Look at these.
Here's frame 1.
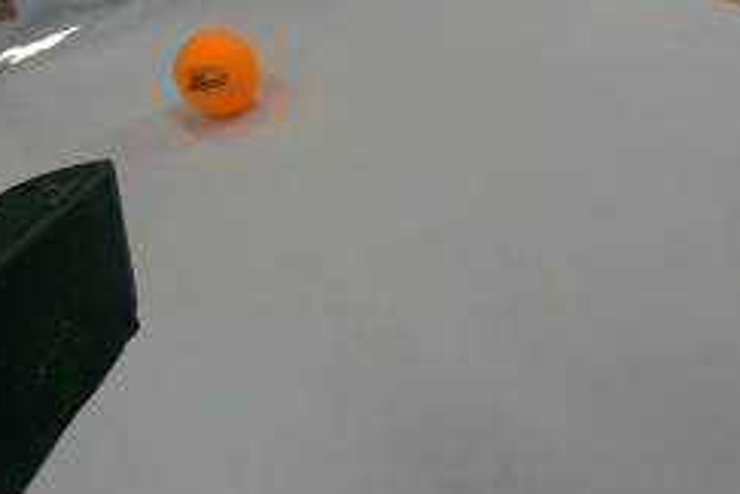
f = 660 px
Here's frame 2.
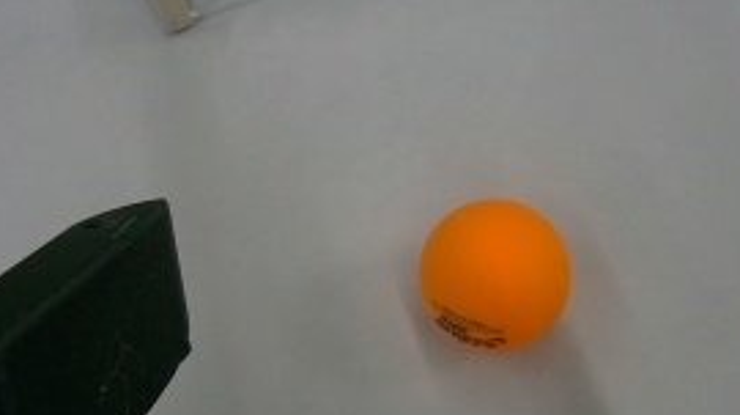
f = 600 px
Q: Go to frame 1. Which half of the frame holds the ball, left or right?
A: left
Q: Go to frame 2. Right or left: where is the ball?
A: right
